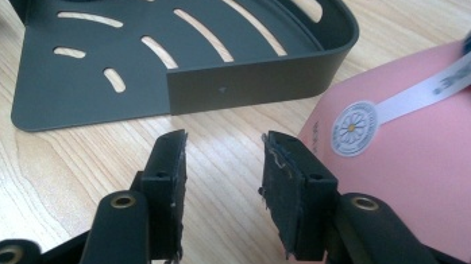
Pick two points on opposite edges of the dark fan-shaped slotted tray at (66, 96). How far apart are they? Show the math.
Real span ~ 21.7 cm
Edges: (22, 55), (344, 55)
Span in pixels = 344 - 22 = 322 px
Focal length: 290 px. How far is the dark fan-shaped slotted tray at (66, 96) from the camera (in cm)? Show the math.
Distance from the camera = focal length * real span / span in pixels = 290 * 21.7 / 322 = 19.5 cm
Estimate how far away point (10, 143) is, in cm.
17.8
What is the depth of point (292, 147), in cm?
9.0
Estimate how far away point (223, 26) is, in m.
0.229
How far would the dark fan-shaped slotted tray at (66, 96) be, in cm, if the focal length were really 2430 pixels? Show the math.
Distance from the camera = focal length * real span / span in pixels = 2430 * 21.7 / 322 = 163.8 cm
